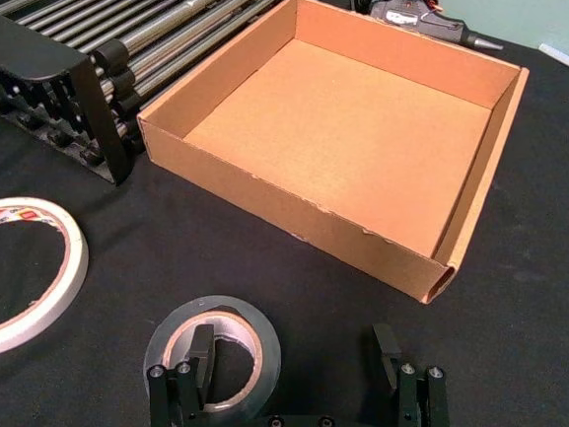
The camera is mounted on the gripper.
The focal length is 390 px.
<question>If I'm looking through this camera, how far away is the spot at pixel (404, 41)? (Unit: cm)</question>
<answer>Approx. 32.0 centimeters.</answer>
<question>Does the spot at pixel (517, 337) or the spot at pixel (332, 31) sit farther from the camera?</question>
<answer>The spot at pixel (332, 31).</answer>
<question>dist the spot at pixel (295, 241) to the spot at pixel (517, 337)? (Unit: cm)</question>
<answer>Approx. 13.0 centimeters.</answer>
<question>Which is nearest the camera out of the spot at pixel (325, 352) and the spot at pixel (295, 241)?</question>
<answer>The spot at pixel (325, 352).</answer>
<question>What distance is the spot at pixel (187, 251) from the camera at? (Unit: cm)</question>
<answer>Approx. 22.6 centimeters.</answer>
<question>From the camera, how far is the spot at pixel (508, 256)? (Unit: cm)</question>
<answer>Approx. 23.5 centimeters.</answer>
